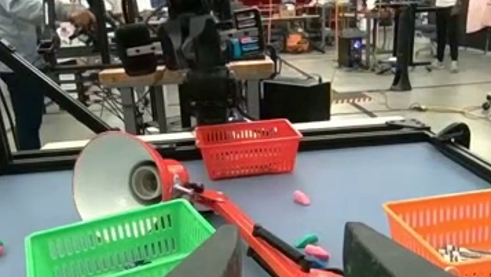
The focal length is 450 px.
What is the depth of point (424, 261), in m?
0.083
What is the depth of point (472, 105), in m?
3.985
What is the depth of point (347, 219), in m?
0.517
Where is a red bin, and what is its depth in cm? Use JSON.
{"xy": [248, 148], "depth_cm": 65.2}
